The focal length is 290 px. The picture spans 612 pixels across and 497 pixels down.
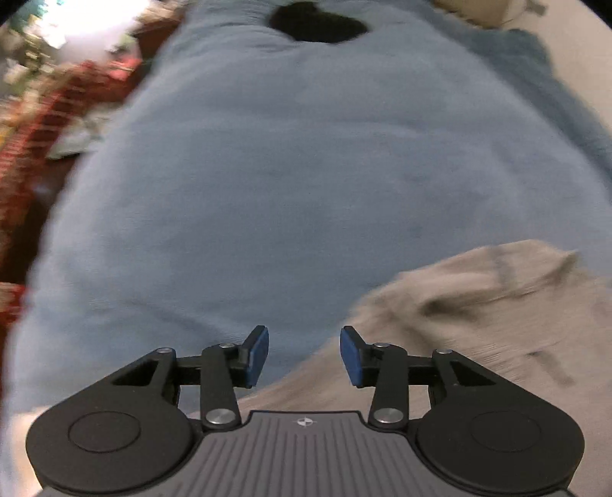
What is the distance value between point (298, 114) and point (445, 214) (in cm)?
23.5

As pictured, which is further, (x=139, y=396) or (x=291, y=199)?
(x=291, y=199)

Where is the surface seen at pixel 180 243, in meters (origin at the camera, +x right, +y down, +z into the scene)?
(-0.116, -0.022, 0.240)

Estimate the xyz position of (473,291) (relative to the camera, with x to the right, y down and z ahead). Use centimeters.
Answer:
(15.5, 2.3, 24.2)

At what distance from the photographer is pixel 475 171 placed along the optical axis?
0.32m

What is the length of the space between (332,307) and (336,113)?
28.3 centimetres

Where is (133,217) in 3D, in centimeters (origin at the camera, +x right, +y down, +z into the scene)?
(-17.7, -5.0, 24.7)

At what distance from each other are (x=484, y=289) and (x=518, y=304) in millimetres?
52

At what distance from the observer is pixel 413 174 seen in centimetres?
31.4

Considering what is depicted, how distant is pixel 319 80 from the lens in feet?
1.37

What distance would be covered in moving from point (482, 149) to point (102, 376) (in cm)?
52.7

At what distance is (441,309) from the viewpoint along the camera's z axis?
24.0 cm

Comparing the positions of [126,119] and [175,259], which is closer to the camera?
[175,259]

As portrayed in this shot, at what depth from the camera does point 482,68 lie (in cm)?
56.3

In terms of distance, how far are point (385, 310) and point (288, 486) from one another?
216 millimetres

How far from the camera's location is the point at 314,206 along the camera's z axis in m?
0.28

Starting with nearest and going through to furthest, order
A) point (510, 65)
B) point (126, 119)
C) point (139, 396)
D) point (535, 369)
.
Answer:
point (139, 396) → point (535, 369) → point (126, 119) → point (510, 65)

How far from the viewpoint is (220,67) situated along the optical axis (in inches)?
15.63

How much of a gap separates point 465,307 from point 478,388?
7.93 inches

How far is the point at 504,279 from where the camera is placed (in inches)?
9.93

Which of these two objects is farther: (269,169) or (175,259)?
(269,169)

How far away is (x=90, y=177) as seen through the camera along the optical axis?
0.28 m

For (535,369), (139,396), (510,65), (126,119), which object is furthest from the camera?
(510,65)
